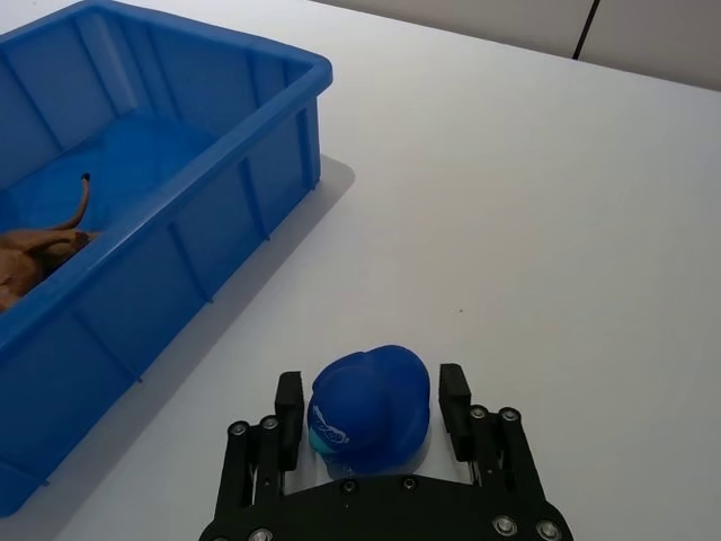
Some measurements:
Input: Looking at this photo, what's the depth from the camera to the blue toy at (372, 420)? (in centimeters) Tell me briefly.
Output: The depth of the blue toy at (372, 420) is 14.1 cm.
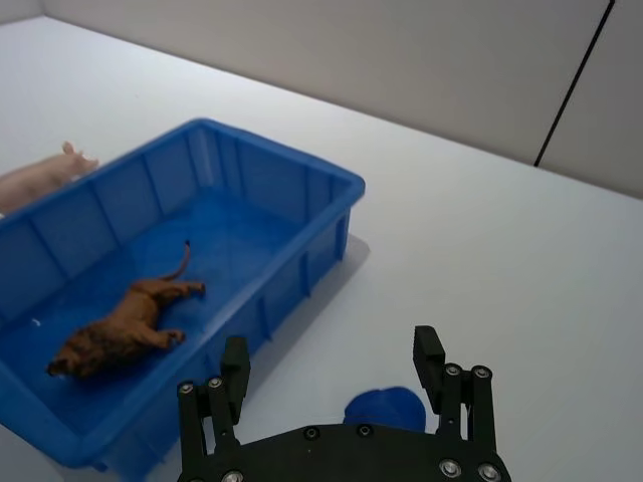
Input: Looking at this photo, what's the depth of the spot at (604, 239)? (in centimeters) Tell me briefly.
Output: The depth of the spot at (604, 239) is 35.6 cm.
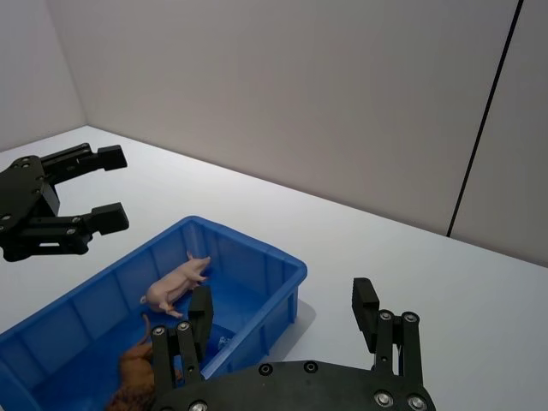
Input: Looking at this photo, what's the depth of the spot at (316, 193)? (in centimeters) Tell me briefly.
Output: The depth of the spot at (316, 193) is 59.9 cm.
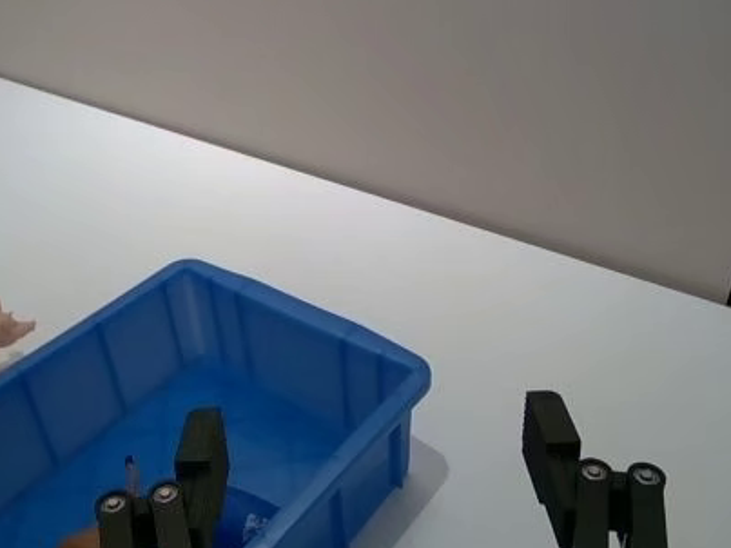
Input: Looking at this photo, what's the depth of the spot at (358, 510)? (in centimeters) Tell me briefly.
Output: The depth of the spot at (358, 510) is 34.3 cm.
